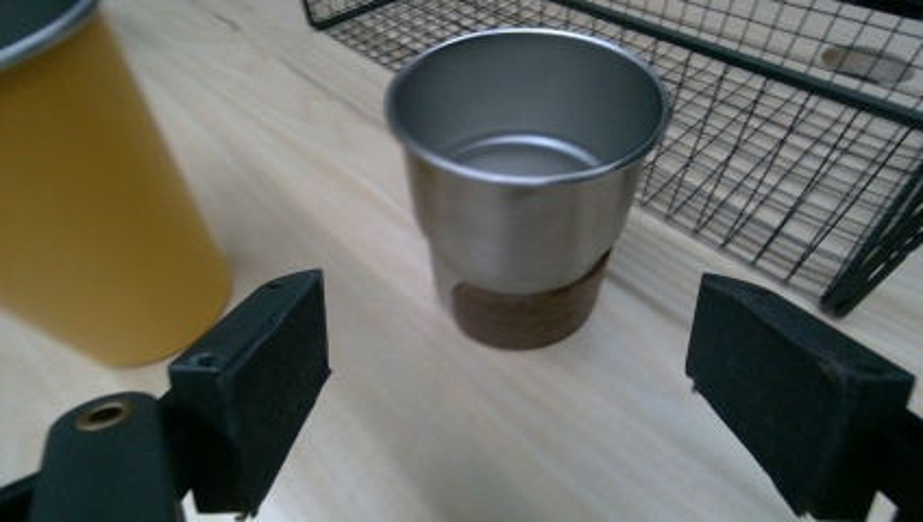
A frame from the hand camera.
Operator: Planning a pinch grasp on the cup at 527,109: how wide is it?
Robot: Roughly 2.7 in.
Operator: real length of the cup at 527,109?
Robot: Roughly 4.0 in.
